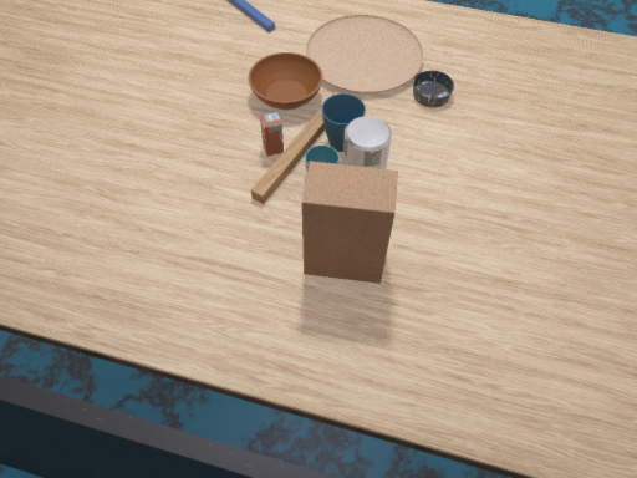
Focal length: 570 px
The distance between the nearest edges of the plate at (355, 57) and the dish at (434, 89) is 0.4 inches.
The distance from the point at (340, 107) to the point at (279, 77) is 7.0 inches.
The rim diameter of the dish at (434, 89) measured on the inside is 2.9 inches.
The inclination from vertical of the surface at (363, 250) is 0 deg.
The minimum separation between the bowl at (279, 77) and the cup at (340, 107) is 2.2 inches.
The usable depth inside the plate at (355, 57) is 0.5 inches.
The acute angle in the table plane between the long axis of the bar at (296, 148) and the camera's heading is 30 deg.
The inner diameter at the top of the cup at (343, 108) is 2.8 inches.
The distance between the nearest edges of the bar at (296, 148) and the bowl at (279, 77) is 0.9 inches.
